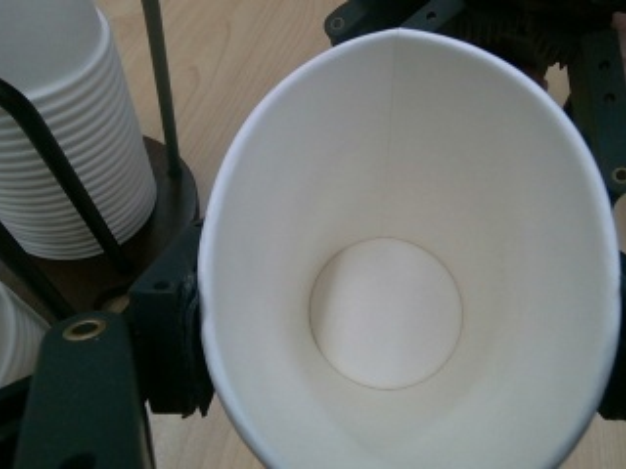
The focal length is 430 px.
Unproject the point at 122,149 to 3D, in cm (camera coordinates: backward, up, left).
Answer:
(-18.9, 3.7, 8.3)

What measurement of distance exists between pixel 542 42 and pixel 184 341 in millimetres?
140

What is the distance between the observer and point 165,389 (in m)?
0.073

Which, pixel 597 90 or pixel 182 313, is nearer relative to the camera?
pixel 182 313

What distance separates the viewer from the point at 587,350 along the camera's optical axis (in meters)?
0.066

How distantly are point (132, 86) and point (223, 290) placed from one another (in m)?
0.275

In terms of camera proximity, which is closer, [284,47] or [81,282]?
[81,282]

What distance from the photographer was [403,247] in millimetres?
135

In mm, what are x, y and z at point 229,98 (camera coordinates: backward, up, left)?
(-307, 97, 59)

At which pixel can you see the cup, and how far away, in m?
(402, 255), 0.134 m

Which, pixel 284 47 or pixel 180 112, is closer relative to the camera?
pixel 180 112

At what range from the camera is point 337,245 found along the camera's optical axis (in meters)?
0.133

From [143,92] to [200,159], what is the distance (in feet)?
0.239

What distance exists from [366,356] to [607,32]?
4.84 inches

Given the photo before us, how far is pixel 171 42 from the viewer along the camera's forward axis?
0.334 m

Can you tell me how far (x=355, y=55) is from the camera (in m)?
0.077

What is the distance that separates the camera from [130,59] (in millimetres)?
317

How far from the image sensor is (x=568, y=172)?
6.9cm
